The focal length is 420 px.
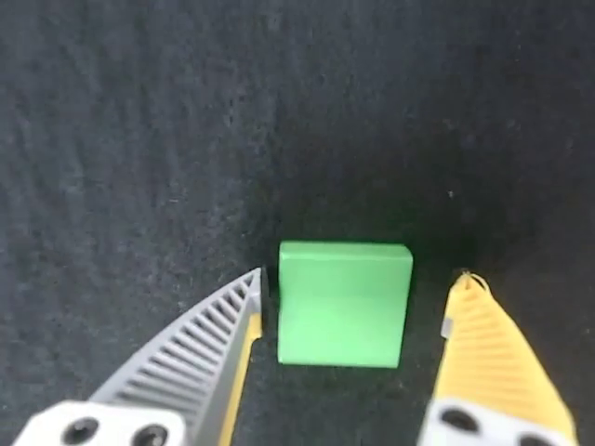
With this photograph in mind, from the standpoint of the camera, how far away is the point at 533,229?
0.122 metres

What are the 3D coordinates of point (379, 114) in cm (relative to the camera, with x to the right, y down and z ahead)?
(2.2, -2.8, 11.0)

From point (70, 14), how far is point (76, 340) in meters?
0.095

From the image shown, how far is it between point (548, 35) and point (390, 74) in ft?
0.134

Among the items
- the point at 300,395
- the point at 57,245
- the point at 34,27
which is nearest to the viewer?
the point at 34,27

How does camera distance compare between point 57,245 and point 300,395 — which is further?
point 300,395

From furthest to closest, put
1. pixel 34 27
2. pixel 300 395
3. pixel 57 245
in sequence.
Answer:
pixel 300 395, pixel 57 245, pixel 34 27

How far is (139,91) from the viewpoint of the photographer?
107 mm

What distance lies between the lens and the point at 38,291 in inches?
5.04

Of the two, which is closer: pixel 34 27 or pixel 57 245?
pixel 34 27

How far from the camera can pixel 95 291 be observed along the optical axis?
128mm

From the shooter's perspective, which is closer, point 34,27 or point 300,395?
point 34,27

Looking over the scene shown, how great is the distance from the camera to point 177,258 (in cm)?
12.5

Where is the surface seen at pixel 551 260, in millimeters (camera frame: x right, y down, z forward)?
(76, 11, 126)

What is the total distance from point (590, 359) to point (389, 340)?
71mm

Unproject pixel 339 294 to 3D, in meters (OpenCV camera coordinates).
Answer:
(0.012, 0.021, 0.123)

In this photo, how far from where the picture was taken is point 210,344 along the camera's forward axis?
0.096 m

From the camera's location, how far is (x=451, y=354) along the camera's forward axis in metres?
0.092

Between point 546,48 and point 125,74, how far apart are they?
0.350ft

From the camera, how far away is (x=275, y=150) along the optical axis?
0.113 m

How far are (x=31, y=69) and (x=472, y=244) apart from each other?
0.422 ft

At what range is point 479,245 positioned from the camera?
0.125 m
